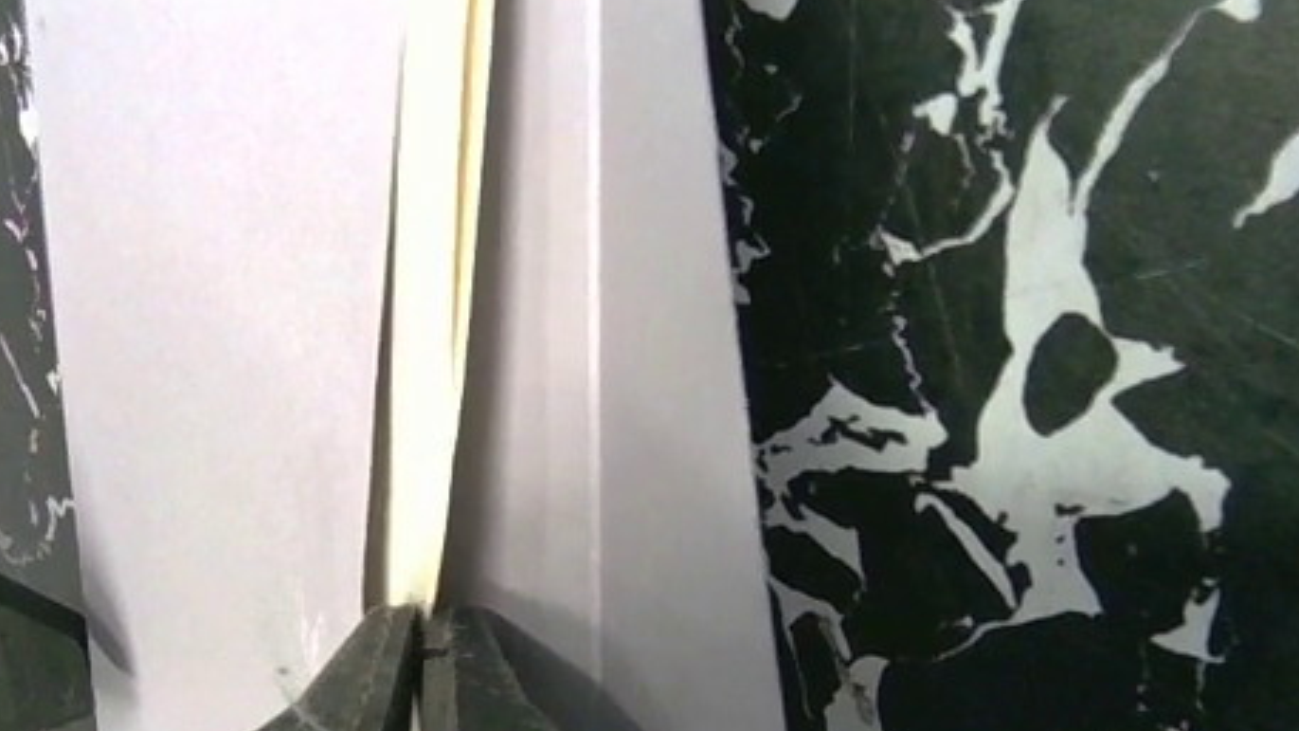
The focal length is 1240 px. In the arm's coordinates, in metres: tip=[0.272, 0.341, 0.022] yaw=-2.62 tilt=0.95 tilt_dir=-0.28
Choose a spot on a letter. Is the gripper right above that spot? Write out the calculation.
Letter: pixel (433, 365)
Where the gripper would land: (456, 621)
Gap right in the image ≈ 0.002 m
Gap up in the image ≈ 0.033 m
Image right, in the arm's axes = (cos(yaw), sin(yaw)) = (cos(-2.62), sin(-2.62)) = (-0.867, -0.498)
Image up, in the arm's axes = (-sin(yaw), cos(yaw)) = (0.498, -0.867)
Move = gap right × image right + gap up × image up = 0.002 × (-0.867, -0.498) + 0.033 × (0.498, -0.867) = (0.015, -0.030) m
Target = tip + move = (0.272, 0.341) + (0.015, -0.030) = (0.287, 0.311) m
Distance to move = √(0.015² + (-0.030)²) = 0.034 m
Lined up (within 0.02 m)? 0.034 ≥ 0.02, so no
